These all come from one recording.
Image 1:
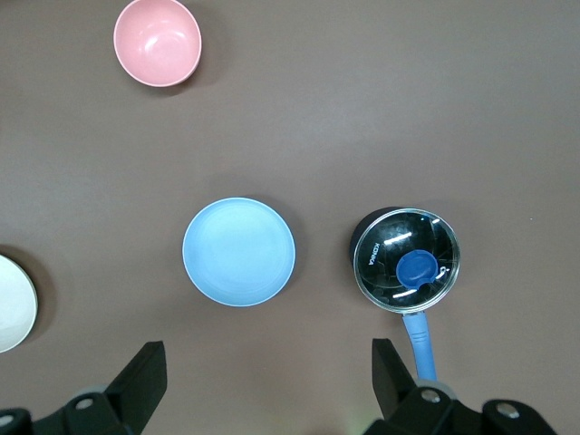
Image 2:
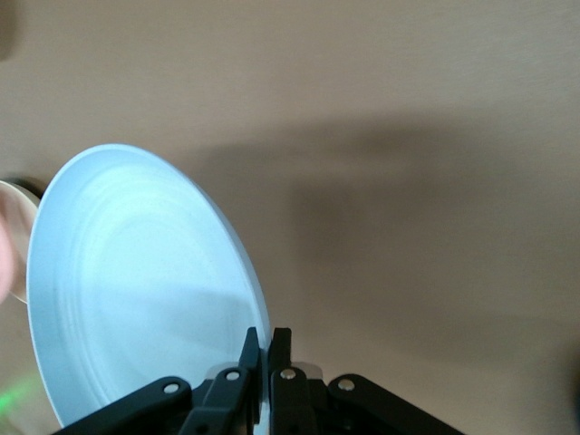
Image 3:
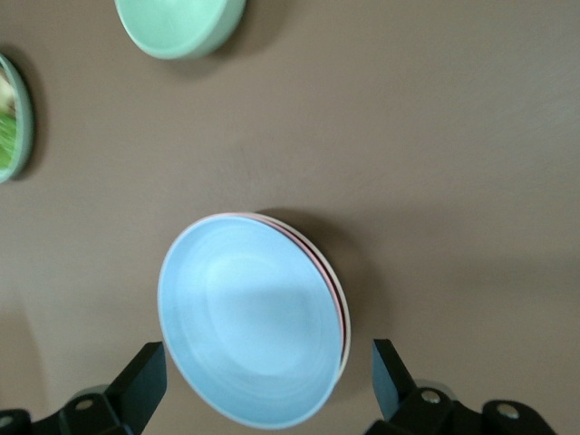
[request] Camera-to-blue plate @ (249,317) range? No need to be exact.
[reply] roughly 35 cm
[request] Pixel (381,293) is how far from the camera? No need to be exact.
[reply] roughly 30 cm
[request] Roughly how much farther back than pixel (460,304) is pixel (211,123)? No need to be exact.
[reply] roughly 8 cm
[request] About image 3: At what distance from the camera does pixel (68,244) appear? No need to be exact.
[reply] roughly 47 cm
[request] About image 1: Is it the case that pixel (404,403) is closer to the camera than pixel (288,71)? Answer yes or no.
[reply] yes
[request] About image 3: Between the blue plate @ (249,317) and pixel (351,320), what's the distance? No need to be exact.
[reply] roughly 10 cm
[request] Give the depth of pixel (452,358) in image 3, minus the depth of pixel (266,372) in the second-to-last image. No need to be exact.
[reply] 15 cm
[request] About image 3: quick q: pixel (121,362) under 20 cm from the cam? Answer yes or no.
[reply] no
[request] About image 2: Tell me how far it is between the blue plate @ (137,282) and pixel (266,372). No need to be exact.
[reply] roughly 12 cm
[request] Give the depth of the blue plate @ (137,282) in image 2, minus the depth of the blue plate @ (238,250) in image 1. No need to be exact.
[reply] -43 cm
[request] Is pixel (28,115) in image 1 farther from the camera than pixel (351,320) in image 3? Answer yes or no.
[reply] yes
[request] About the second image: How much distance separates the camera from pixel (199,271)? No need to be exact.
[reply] roughly 20 cm
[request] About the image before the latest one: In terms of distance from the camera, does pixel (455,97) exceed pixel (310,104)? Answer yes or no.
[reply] no
